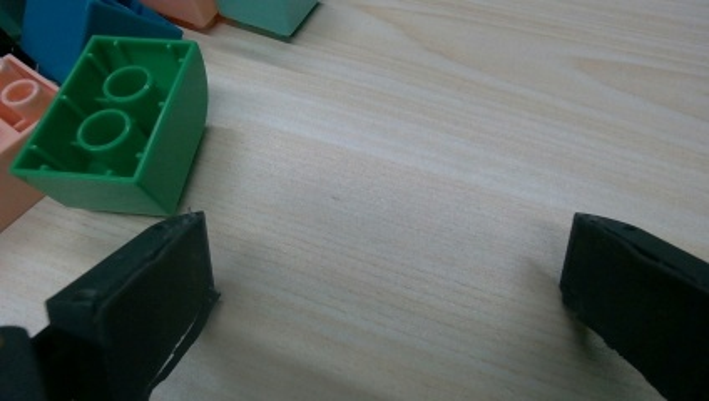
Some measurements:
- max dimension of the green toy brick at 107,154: 5.2 centimeters
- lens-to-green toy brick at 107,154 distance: 9.2 centimeters
